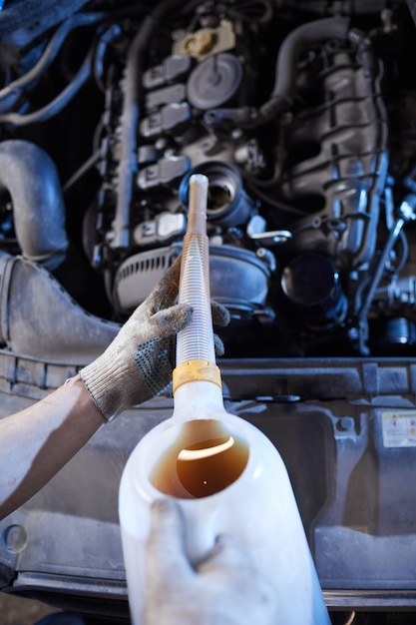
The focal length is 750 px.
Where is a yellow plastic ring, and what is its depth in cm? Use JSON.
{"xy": [196, 373], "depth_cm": 65.3}
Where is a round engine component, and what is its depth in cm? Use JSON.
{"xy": [223, 278], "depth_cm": 95.4}
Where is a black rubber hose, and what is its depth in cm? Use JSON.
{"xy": [293, 56], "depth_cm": 116.4}
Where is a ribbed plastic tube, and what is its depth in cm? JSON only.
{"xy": [197, 280], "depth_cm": 73.2}
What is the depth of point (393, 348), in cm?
110.3
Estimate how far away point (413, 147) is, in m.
1.13
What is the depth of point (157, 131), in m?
1.23
